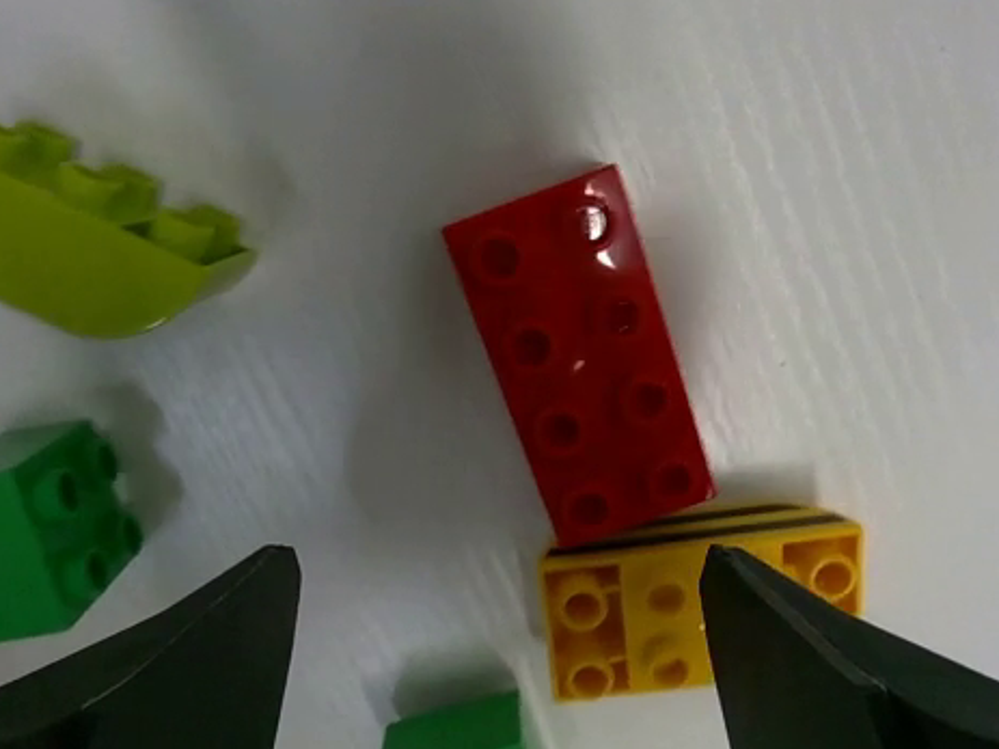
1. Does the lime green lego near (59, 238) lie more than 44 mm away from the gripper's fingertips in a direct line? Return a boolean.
True
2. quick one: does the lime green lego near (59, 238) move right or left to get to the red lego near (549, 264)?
right
